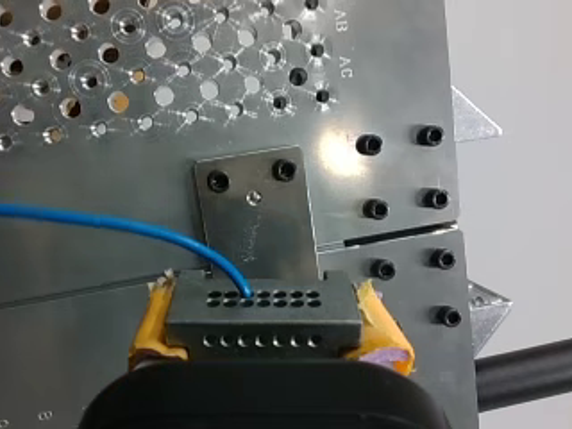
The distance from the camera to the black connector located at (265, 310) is 11.1 cm.
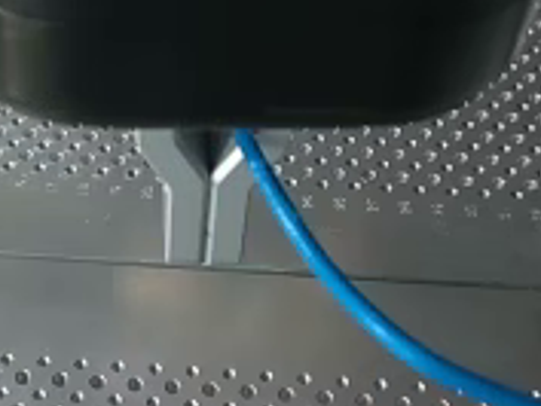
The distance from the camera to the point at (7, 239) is 53.6 cm.
